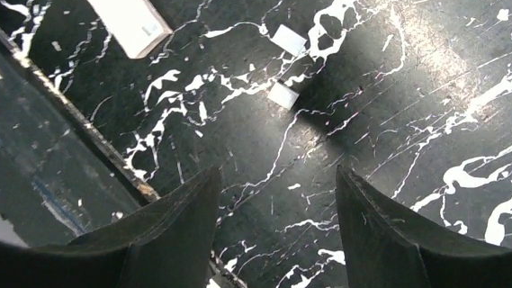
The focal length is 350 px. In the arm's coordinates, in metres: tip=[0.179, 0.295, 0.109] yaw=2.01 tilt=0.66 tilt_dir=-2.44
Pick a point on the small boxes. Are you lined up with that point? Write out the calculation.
Small boxes: at (127, 9)
Spot straight below the gripper: (305, 127)
Gap right in the image ≈ -0.115 m
Gap up in the image ≈ 0.076 m
Image right, in the arm's axes = (cos(yaw), sin(yaw)) = (cos(2.01), sin(2.01)) = (-0.425, 0.905)
Image up, in the arm's axes = (-sin(yaw), cos(yaw)) = (-0.905, -0.425)
Move = gap right × image right + gap up × image up = -0.115 × (-0.425, 0.905) + 0.076 × (-0.905, -0.425) = (-0.020, -0.136) m
Goal = tip + move = (0.179, 0.295) + (-0.020, -0.136) = (0.159, 0.159) m
Distance to move = √((-0.020)² + (-0.136)²) = 0.137 m
Lined up (within 0.02 m)? 0.137 ≥ 0.02, so no
